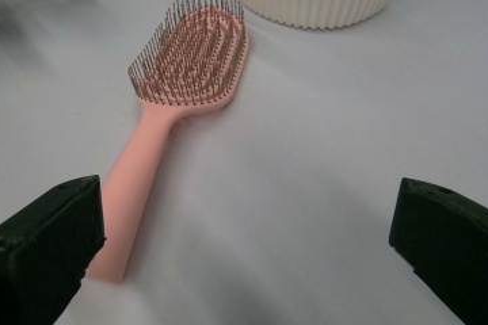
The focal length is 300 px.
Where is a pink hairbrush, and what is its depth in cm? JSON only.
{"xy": [186, 71], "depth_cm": 21.5}
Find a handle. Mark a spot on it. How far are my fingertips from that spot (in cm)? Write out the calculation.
Where the fingertips would meet: at (239, 179), depth ≈ 11.2 cm
Handle: at (126, 186), depth ≈ 14.9 cm
Ahead = object depth − fingertip depth = 14.9 − 11.2 = 3.7 cm
Right of the fingertips ≈ -5.4 cm
Down from the fingertips ≈ 0.6 cm
Distance = √(ahead² + right² + down²) = √(3.7² + (-5.4)² + 0.6²) = 6.6 cm
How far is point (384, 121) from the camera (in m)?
0.186
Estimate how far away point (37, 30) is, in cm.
30.1
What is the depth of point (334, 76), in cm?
21.4
